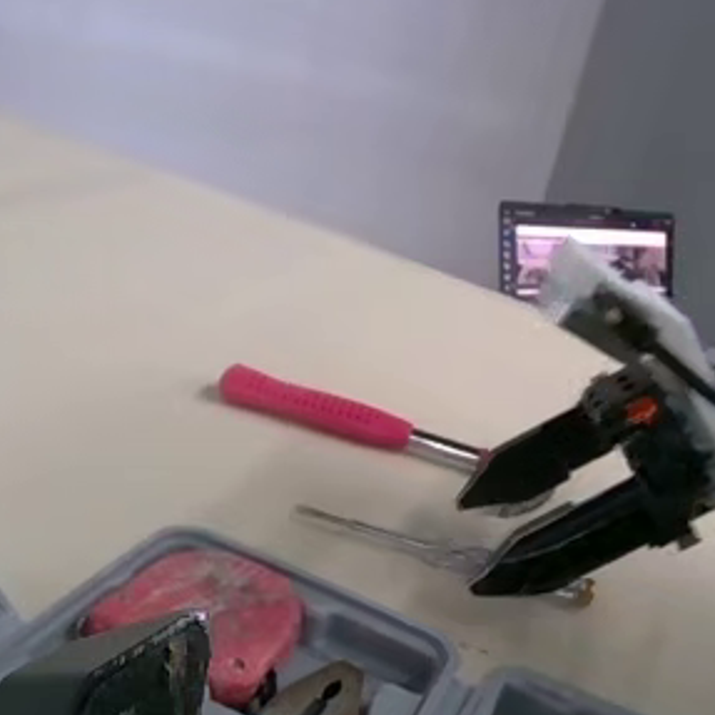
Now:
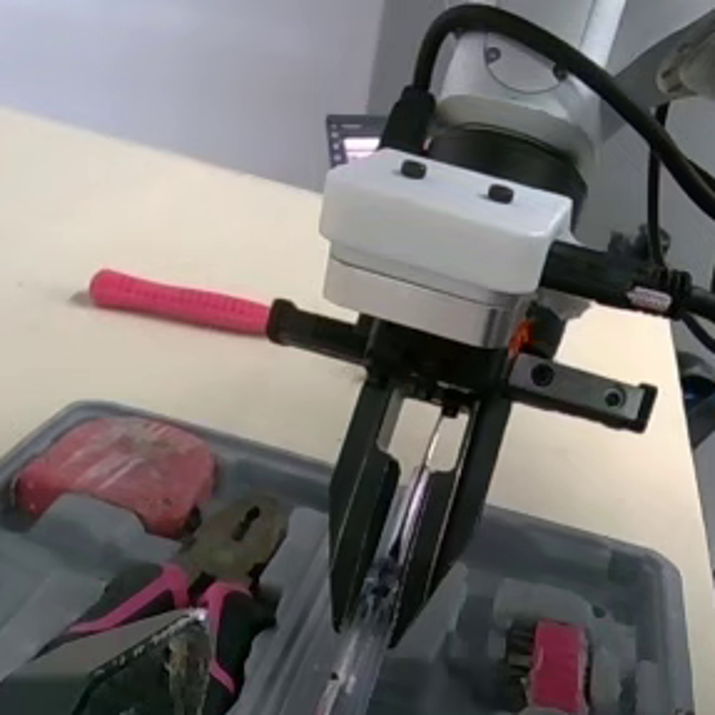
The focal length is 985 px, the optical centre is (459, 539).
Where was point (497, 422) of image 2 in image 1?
moved
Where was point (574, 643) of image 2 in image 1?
out of view
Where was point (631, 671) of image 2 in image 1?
out of view
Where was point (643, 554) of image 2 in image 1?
out of view
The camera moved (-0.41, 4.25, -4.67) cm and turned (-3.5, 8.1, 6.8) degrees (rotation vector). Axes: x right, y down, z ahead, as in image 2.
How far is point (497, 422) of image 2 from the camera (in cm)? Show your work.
Match in image 1: it moved, so can't triangulate
Depth ≈ 25.8 cm
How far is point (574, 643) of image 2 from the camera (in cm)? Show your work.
Match in image 1: out of view, so can't triangulate
Depth ≈ 31.2 cm
